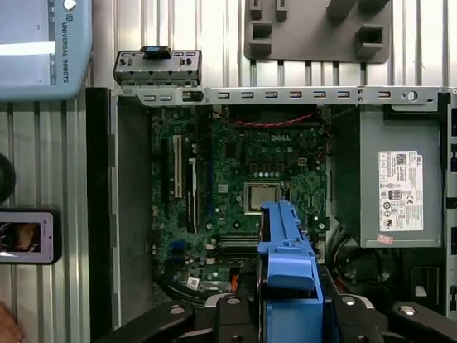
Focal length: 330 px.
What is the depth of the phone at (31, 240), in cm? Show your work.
True size ≈ 7.8 cm
Edges: (31, 210), (31, 263)
Size in the image = 263 − 210 = 53 px
Distance = focal length × true size ÷ size in the image = 330 × 7.8 ÷ 53 = 48.6 cm
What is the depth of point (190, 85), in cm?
34.9
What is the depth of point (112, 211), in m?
0.308
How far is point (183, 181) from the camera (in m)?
0.448
